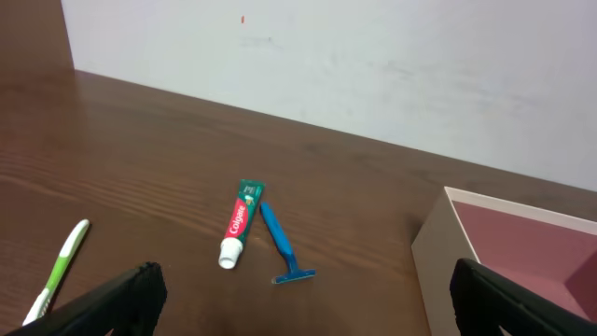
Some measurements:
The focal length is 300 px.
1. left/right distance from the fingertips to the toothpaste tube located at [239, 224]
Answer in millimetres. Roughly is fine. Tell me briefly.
Best guess: 64 mm to the left.
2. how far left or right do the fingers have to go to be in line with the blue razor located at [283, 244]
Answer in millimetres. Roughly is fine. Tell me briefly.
18 mm to the left.
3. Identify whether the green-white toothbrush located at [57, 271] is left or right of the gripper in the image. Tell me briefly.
Easy: left.
